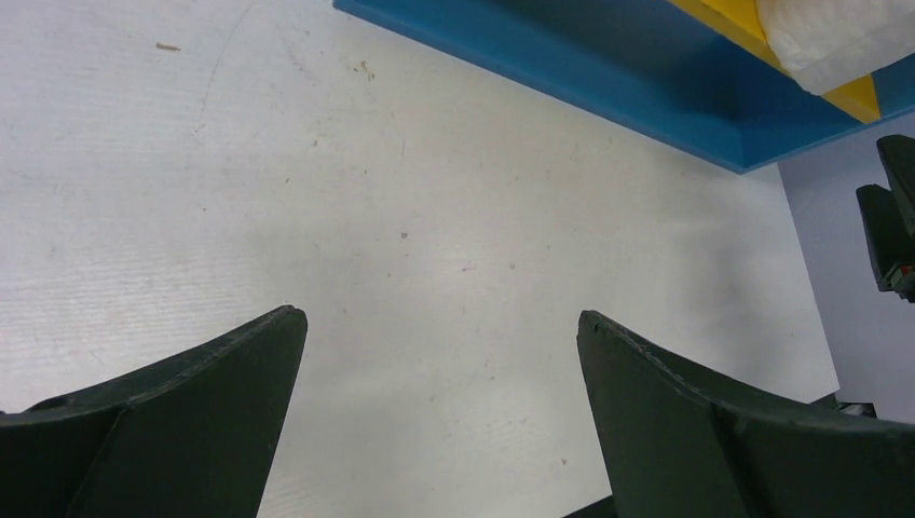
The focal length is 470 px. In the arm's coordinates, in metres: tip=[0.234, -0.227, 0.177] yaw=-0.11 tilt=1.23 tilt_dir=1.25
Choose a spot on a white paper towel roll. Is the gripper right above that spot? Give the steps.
White paper towel roll: at (836, 38)
Where the gripper would land: (313, 356)
Gap right in the picture ≈ 0.302 m
Gap up in the picture ≈ 0.228 m
Picture right, in the arm's axes = (cos(yaw), sin(yaw)) = (cos(-0.11), sin(-0.11)) = (0.994, -0.110)
Picture up, in the arm's axes = (-sin(yaw), cos(yaw)) = (0.110, 0.994)
Move = gap right · picture right + gap up · picture up = 0.302 · (0.994, -0.110) + 0.228 · (0.110, 0.994) = (0.325, 0.193) m
Goal = tip + move = (0.234, -0.227) + (0.325, 0.193) = (0.559, -0.034) m
Distance to move = √(0.325² + 0.193²) = 0.378 m
Lined up (within 0.02 m)? 0.378 ≥ 0.02, so no
